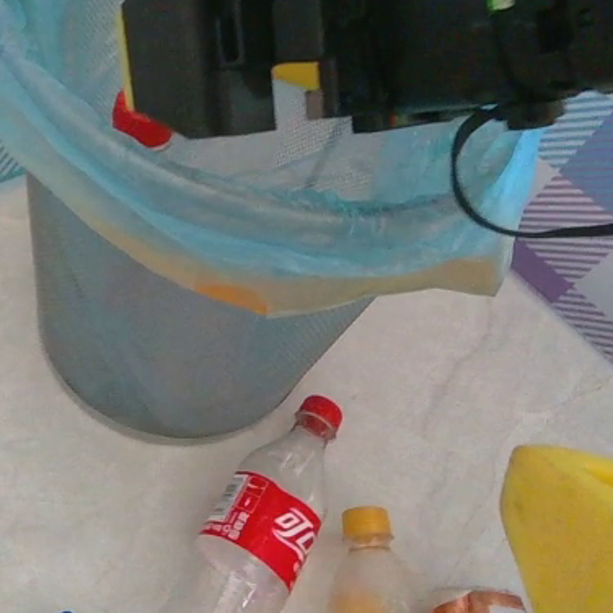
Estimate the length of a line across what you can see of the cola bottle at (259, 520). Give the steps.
Physical size: about 6.1 cm
Opposite edges: (218, 501), (312, 546)
Size in pixels = sqrt((312 - 218)^2 + (546 - 501)^2) = 104 px
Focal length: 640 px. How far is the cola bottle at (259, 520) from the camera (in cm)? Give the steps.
Depth = focal length * physical size / size in pixels = 640 * 6.1 / 104 = 37.5 cm
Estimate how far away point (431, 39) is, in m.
0.179
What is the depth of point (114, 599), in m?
0.385
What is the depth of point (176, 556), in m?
0.407
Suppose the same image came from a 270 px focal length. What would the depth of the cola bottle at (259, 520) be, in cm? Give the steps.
Depth = focal length * physical size / size in pixels = 270 * 6.1 / 104 = 15.8 cm
